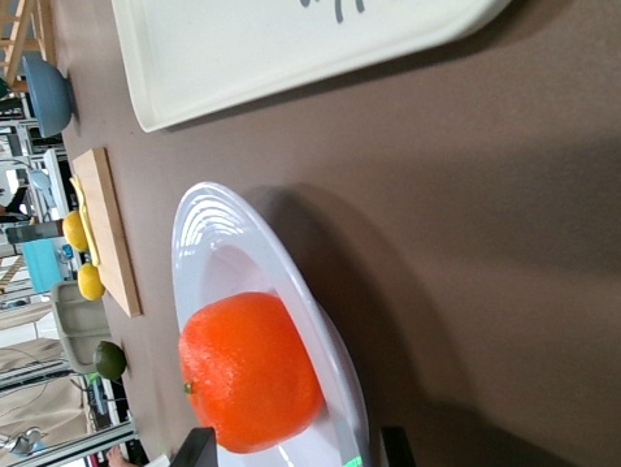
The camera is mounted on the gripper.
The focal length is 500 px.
Measured from the camera, the spot at (354, 186) is 0.189 m away.
Subtracting the depth of the spot at (409, 332) from that of the spot at (256, 128) gives 0.079 m.
Between the spot at (98, 96) and the spot at (186, 444), the one that lies farther from the camera is the spot at (98, 96).
The camera is separated from the spot at (194, 276) by 0.296 m.
The 3D distance between the spot at (464, 347) and the spot at (256, 128) comes to 0.153 m.
The camera depth at the spot at (464, 347) is 0.152 m.
